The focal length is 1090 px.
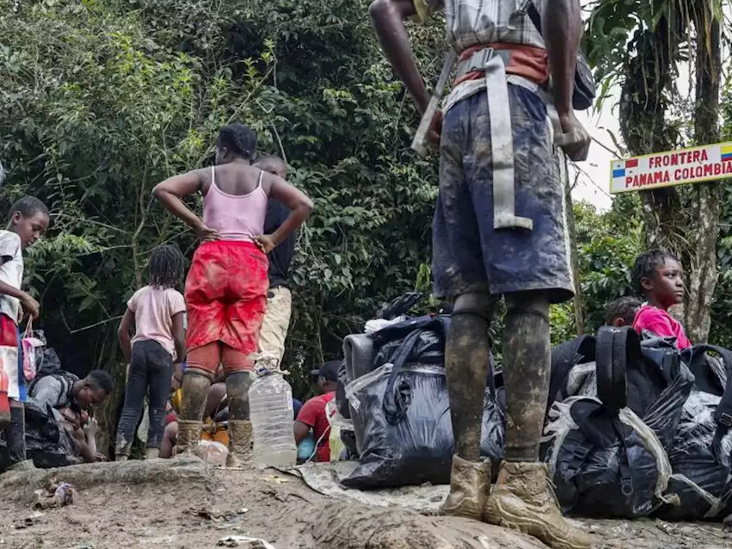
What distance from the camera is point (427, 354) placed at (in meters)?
4.59

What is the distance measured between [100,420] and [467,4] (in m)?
8.36

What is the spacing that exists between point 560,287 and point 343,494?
4.45 ft

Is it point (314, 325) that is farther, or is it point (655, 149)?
point (314, 325)

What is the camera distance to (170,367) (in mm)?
7397

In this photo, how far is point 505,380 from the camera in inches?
133

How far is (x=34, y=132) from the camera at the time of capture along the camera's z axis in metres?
11.4

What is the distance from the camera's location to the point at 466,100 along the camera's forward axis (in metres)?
3.50

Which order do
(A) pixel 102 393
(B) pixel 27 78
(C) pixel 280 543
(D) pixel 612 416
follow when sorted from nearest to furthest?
1. (C) pixel 280 543
2. (D) pixel 612 416
3. (A) pixel 102 393
4. (B) pixel 27 78

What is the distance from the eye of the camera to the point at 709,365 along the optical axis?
179 inches

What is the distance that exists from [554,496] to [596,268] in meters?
8.67

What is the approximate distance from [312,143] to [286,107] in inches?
20.4

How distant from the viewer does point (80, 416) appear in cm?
839

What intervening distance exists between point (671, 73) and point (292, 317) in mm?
4746

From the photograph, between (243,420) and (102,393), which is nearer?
(243,420)

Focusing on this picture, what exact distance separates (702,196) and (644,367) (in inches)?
191

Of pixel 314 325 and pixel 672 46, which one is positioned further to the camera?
pixel 314 325

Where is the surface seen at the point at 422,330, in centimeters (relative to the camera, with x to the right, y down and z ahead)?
(24, 24, 468)

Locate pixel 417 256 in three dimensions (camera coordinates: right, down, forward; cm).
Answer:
(59, -20, 1255)

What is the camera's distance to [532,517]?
10.4ft

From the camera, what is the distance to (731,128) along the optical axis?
11.8m

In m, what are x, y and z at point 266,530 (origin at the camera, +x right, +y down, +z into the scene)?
(-0.30, 0.77, 3.31)

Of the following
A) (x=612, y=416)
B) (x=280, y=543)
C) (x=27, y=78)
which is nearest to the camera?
(x=280, y=543)
